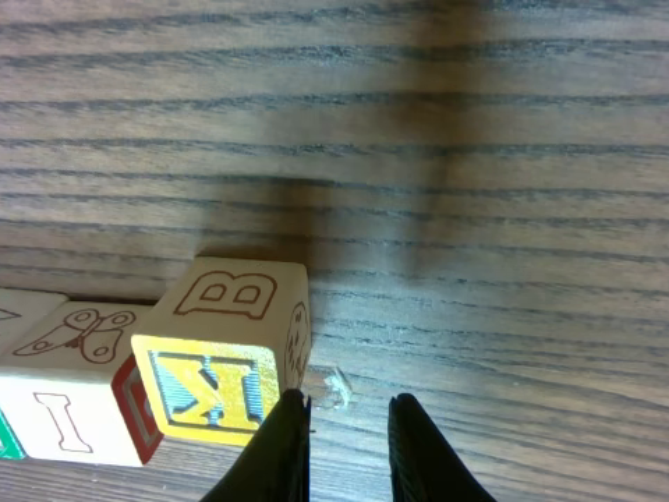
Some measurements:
Prompt: Find the distance between the yellow cube at x=220, y=356 and the white cube at x=67, y=384.
(A) 0.038 m (B) 0.080 m (C) 0.348 m (D) 0.167 m
Response: A

Prompt: Can you estimate how far the surface at x=244, y=55 is from the surface at x=402, y=292?
(A) 0.064 m (B) 0.040 m
Response: A

Prompt: Need depth of the yellow cube at x=220, y=356 from the camera.
(A) 0.879 m (B) 0.414 m (C) 0.195 m (D) 0.092 m
Response: D

Prompt: Report the point-to-point distance between the surface at x=208, y=190 and the surface at x=393, y=162.
(A) 0.086 m (B) 0.011 m (C) 0.043 m (D) 0.022 m
Response: C

Prompt: depth from camera for the surface at x=570, y=459
(A) 0.133 m (B) 0.069 m
Response: A

